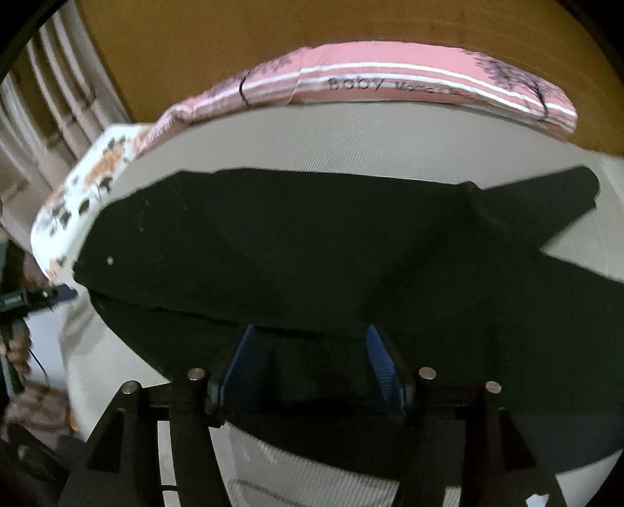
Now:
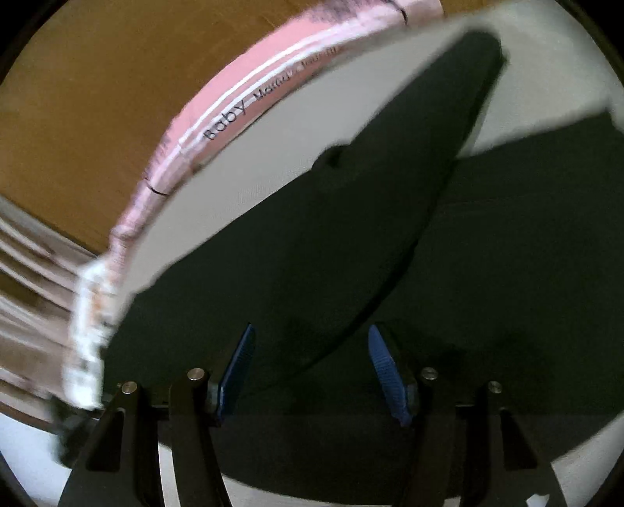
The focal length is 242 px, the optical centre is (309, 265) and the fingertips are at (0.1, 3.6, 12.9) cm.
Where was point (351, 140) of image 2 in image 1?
[483, 187]
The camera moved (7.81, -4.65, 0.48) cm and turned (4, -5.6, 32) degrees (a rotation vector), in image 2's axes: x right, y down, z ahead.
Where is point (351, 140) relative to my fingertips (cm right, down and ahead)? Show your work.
In image 1: (483, 187)
Lens distortion: too large to triangulate
Depth by eye ≈ 17.9 cm
Right of the camera ≈ 3.4 cm
Down from the camera ≈ -10.4 cm
Offset = (right, down, depth) - fingertips = (3.4, -10.4, 17.9) - (0.1, 3.6, 12.9) = (3.3, -14.0, 5.0) cm
Would the fingertips close on that exact spot? no
